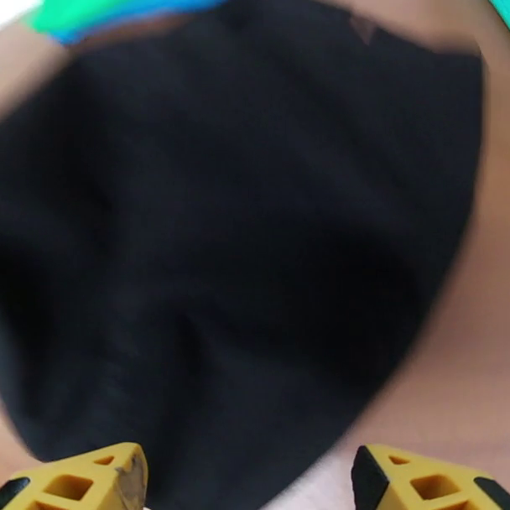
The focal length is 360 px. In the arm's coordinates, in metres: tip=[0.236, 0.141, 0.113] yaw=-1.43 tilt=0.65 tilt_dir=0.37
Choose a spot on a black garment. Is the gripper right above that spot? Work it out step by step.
Black garment: at (195, 252)
Where the gripper would land: (295, 393)
Offset right in the picture ~ -0.058 m
Offset up in the picture ~ 0.082 m
Picture right, in the arm's axes = (cos(yaw), sin(yaw)) = (cos(-1.43), sin(-1.43)) = (0.140, -0.990)
Picture up, in the arm's axes = (-sin(yaw), cos(yaw)) = (0.990, 0.140)
Move = offset right * picture right + offset up * picture up = -0.058 * (0.140, -0.990) + 0.082 * (0.990, 0.140) = (0.073, 0.069) m
Target = tip + move = (0.236, 0.141) + (0.073, 0.069) = (0.309, 0.210) m
Length of the move = sqrt(0.073**2 + 0.069**2) = 0.100 m
Lined up (within 0.02 m)? 0.100 >= 0.02, so no
